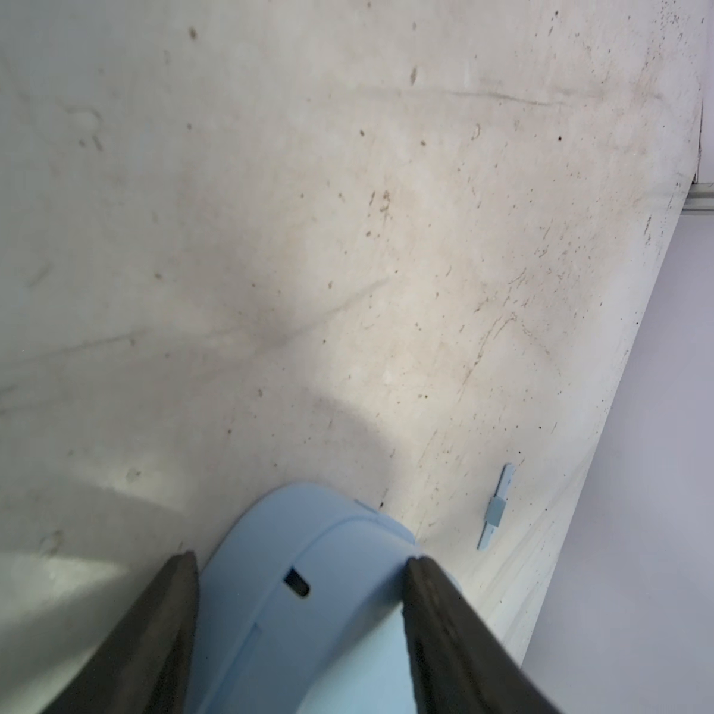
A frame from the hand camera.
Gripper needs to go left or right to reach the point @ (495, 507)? Right.
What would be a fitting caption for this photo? A light-blue object between dark gripper fingers over a scuffed, pale surface.
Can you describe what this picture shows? Two dark gripper fingers are on either side of a rounded light-blue object on a pale, speckled and scratched surface, with a small slim blue piece lying nearby.
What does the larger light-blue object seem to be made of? It seems to be made of smooth plastic.
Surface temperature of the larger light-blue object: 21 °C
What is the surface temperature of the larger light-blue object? 21 °C
